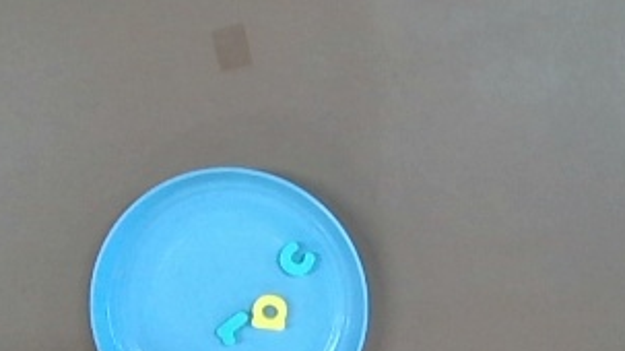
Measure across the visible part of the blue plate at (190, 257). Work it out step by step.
Physical span ≈ 19.6 cm
Edge pixels: (91, 305), (368, 305)
Span in pixels = 368 − 91 = 277 px
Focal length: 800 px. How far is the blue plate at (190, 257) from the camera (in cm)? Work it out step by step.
Distance from the camera = focal length × physical span / span in pixels = 800 × 19.6 / 277 = 56.6 cm
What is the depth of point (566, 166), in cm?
56.2
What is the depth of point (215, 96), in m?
0.57
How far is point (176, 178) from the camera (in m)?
0.55
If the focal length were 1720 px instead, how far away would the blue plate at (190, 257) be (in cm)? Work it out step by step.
Distance from the camera = focal length × physical span / span in pixels = 1720 × 19.6 / 277 = 121.7 cm
